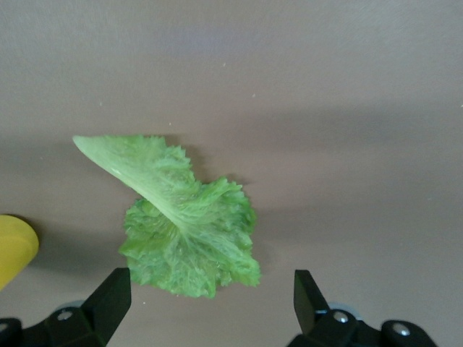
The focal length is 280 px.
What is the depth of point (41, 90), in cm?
19.2
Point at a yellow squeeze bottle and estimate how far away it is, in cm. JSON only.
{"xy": [18, 238], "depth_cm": 20.9}
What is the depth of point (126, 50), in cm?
18.6
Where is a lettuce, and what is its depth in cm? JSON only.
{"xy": [187, 246], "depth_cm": 21.9}
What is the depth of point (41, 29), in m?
0.179
